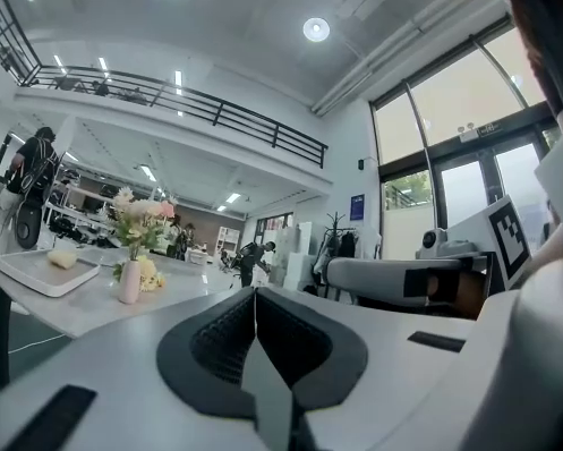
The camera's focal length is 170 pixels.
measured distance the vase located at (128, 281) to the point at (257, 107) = 12.7 ft
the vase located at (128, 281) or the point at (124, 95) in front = the vase located at (128, 281)
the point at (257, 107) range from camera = 10.2 ft
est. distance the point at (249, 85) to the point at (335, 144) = 7.7 ft
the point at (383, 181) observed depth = 9.0 ft
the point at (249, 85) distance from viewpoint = 9.9 ft
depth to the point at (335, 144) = 11.3 ft
